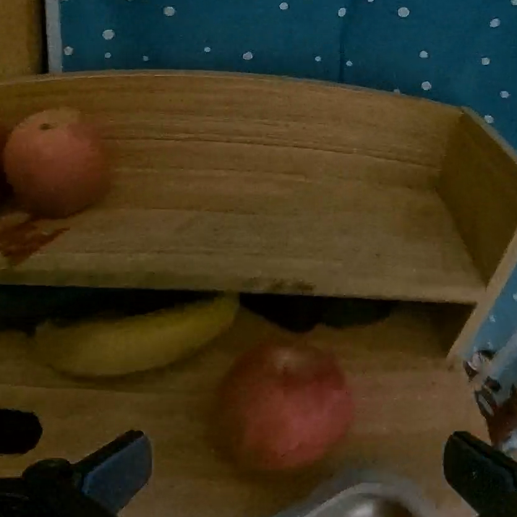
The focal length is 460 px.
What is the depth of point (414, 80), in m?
0.274
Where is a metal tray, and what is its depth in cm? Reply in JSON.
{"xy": [363, 513], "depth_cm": 21.4}
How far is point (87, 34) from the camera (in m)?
0.227
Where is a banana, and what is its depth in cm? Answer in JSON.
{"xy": [95, 349], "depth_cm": 23.5}
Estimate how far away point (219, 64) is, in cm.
25.9
